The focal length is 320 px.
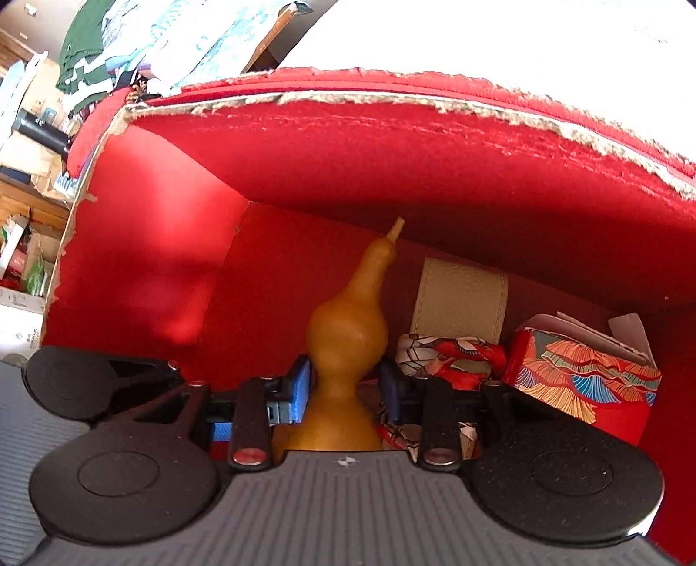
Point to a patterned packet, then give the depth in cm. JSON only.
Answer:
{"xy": [583, 383], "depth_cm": 11.1}

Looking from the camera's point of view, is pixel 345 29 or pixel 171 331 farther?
pixel 345 29

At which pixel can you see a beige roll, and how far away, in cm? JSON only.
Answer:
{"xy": [461, 296], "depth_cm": 14.6}

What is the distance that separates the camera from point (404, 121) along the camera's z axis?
7.9 cm

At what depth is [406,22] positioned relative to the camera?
9.38 inches

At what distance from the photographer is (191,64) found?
1.155 ft

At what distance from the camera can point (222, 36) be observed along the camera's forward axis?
0.357m

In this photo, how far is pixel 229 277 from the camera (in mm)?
232

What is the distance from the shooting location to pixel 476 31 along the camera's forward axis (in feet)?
0.698

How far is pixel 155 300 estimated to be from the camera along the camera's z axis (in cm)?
18.4

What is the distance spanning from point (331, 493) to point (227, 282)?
20.7 centimetres

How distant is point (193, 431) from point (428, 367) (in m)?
0.106

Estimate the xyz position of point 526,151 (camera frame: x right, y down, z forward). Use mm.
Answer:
(45, -33, 69)

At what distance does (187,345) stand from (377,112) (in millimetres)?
215

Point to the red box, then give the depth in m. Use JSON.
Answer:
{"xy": [392, 144], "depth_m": 0.093}

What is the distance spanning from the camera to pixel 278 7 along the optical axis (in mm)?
329

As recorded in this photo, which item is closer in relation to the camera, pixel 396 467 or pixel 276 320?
pixel 396 467

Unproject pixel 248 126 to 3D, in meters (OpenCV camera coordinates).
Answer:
(-0.038, -0.059, 0.110)

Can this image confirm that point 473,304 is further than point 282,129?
Yes

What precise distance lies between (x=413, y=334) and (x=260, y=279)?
121 millimetres
